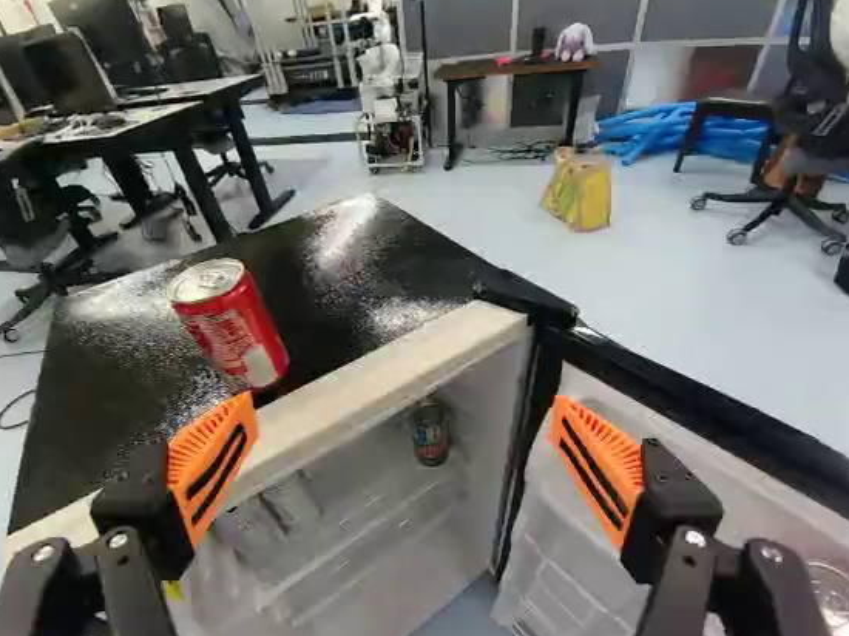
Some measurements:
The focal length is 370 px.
Question: Does the dark can located at (431,433) miss out on being the less distant of it and the red can located at (230,324) from the lens?
Answer: yes

Question: If this picture were projected onto a screen, which side would the red can located at (230,324) be on for the audience in front: left or right?
Answer: left

Question: If a robot cleared objects in order of distance from the camera, nearest first, would the red can located at (230,324) be cleared before the dark can located at (431,433)?
Answer: yes

Question: Would a rightward swipe starting at the dark can located at (431,433), as seen by the camera, head toward the red can located at (230,324)?
Answer: no

